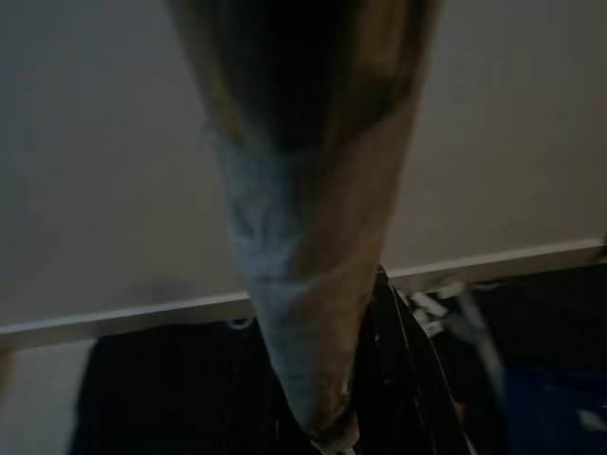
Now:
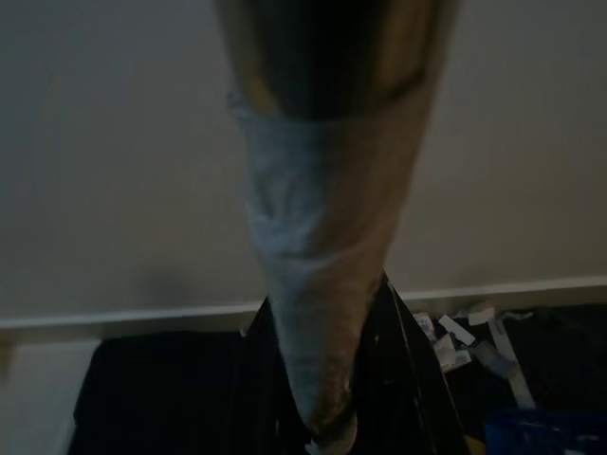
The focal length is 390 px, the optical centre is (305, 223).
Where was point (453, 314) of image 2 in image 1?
[425, 289]
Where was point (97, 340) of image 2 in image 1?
[93, 339]
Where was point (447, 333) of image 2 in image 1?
[420, 307]
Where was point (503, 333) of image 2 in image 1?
[472, 303]
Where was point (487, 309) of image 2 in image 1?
[455, 283]
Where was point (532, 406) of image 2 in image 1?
[501, 368]
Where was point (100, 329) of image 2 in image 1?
[95, 329]
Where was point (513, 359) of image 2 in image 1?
[483, 327]
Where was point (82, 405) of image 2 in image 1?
[83, 400]
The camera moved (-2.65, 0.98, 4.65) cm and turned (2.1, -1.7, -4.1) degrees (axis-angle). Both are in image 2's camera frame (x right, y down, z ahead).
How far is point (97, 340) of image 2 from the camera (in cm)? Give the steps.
Same point in image 1: (93, 339)
Lens distortion: small
Corrected for the turn = (93, 339) rotated by (-2.1, 1.7, 4.1) degrees = (97, 338)
Parallax in y = 338 - 340 = -2 px, too small to triangulate
Depth ≈ 84.2 cm
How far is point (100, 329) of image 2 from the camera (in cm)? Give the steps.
Same point in image 1: (95, 329)
Lens distortion: small
Corrected for the turn = (95, 329) rotated by (-2.1, 1.7, 4.1) degrees = (100, 328)
Parallax in y = 328 - 329 = -1 px, too small to triangulate
Depth ≈ 81.3 cm
